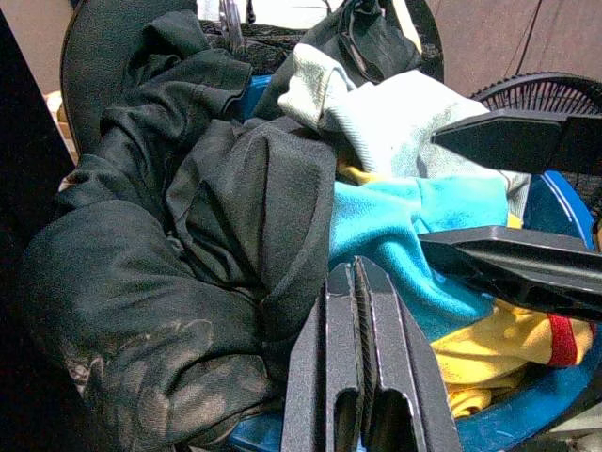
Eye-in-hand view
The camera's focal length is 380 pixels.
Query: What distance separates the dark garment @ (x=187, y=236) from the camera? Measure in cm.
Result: 19.8 centimetres
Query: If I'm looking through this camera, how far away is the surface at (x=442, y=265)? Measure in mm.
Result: 137 millimetres
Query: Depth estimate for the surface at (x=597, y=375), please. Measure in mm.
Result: 163 millimetres
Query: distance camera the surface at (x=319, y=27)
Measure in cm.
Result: 31.9 centimetres
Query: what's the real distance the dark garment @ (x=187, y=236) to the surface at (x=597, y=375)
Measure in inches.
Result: 7.9 inches
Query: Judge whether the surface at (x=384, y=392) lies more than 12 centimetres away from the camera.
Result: no
